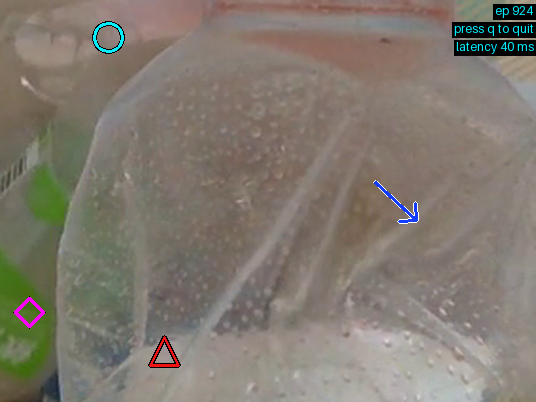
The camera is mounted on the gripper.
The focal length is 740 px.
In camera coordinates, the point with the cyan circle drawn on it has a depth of 0.315 meters.
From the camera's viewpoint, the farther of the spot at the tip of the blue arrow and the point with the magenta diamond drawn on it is the point with the magenta diamond drawn on it.
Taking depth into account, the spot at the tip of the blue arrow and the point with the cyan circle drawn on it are 0.256 meters apart.
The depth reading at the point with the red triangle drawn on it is 0.078 meters.
